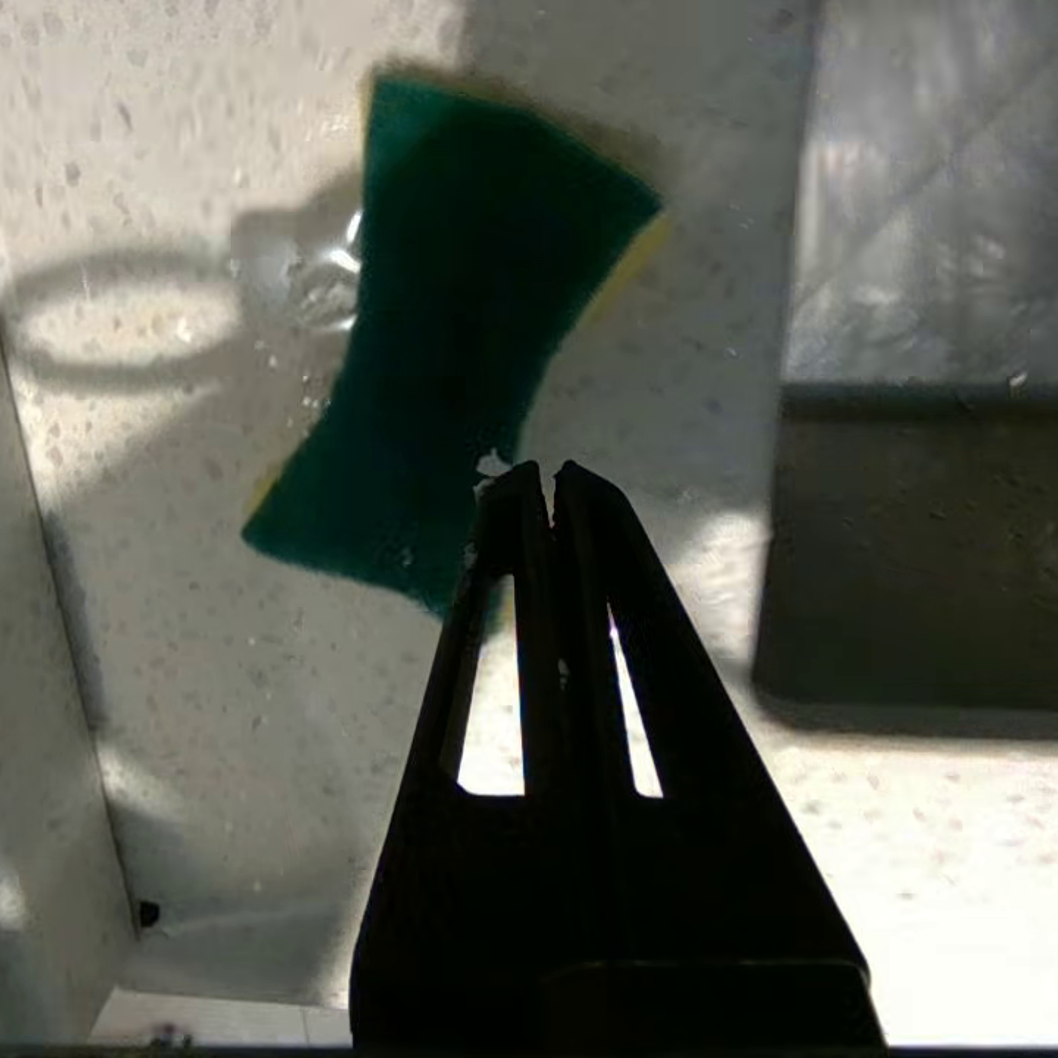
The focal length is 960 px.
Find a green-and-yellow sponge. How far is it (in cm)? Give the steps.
Location: (466, 353)
Opposite edges: (366, 584), (530, 111)
Apparent size = sqrt((530 - 366)**2 + (584 - 111)**2) = 501 px
True size ~ 9.7 cm
Distance = focal length * true size / apparent size = 960 * 9.7 / 501 = 18.6 cm
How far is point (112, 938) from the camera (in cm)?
25.0
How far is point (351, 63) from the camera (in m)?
0.177
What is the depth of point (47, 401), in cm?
20.7
